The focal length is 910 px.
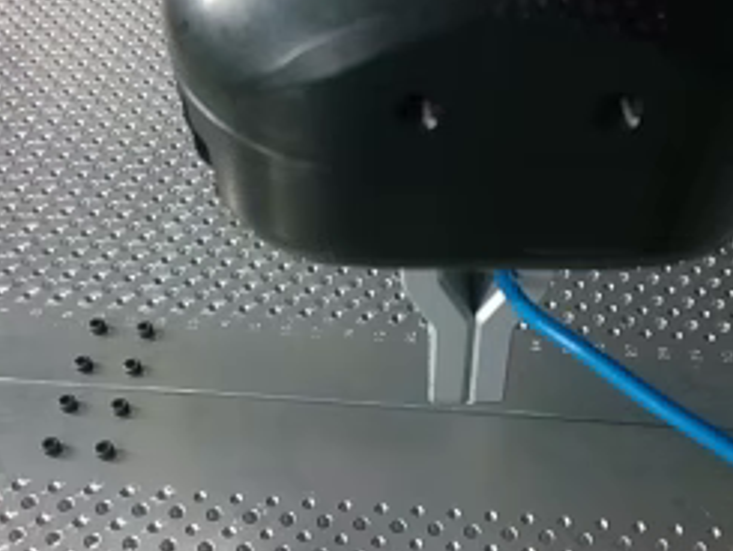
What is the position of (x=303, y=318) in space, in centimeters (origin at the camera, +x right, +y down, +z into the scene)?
(-4.0, 2.8, 58.6)

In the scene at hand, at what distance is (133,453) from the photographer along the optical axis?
51.6 centimetres

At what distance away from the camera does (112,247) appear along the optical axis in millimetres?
633

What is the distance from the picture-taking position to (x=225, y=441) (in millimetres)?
521

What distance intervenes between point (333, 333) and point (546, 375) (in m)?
0.136

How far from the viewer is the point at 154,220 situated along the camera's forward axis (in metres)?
0.653

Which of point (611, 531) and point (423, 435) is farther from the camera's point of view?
point (423, 435)

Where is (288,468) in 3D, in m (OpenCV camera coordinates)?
(-0.044, 0.109, 0.508)

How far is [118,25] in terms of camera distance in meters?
0.826

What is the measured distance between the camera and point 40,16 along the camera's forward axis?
2.740 feet

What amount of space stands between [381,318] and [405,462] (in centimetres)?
11.0

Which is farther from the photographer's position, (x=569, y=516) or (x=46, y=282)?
(x=46, y=282)

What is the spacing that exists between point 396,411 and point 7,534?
8.69 inches

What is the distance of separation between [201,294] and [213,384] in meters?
0.076

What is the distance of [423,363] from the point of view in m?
0.558

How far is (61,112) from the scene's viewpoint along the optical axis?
0.740 metres

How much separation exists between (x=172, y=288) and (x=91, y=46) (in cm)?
30.3

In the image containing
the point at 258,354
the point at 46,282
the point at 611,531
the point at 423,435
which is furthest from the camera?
the point at 46,282

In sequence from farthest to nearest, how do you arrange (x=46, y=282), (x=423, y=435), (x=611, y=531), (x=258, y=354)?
(x=46, y=282)
(x=258, y=354)
(x=423, y=435)
(x=611, y=531)

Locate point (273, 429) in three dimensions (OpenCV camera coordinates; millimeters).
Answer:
(-54, 90, 527)

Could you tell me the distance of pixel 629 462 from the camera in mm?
508

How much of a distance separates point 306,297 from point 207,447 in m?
0.127
